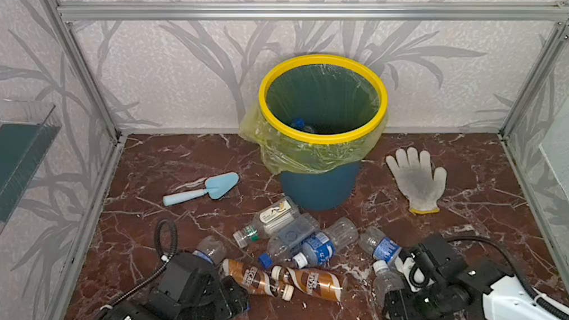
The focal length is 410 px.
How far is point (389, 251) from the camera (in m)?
0.93
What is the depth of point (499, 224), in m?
1.04
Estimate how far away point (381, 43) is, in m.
1.07
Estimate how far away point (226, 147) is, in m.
1.22
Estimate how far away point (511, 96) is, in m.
1.20
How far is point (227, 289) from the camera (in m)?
0.70
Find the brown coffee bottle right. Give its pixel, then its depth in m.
(325, 284), 0.873 m
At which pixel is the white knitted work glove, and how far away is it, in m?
(423, 184), 1.105 m
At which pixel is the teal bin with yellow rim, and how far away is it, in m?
(318, 98), 1.017 m
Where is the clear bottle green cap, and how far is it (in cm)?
(248, 234), 97.4 cm
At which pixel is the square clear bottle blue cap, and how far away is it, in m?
(297, 231), 0.967 m
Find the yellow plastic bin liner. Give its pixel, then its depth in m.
(310, 113), 1.031 m
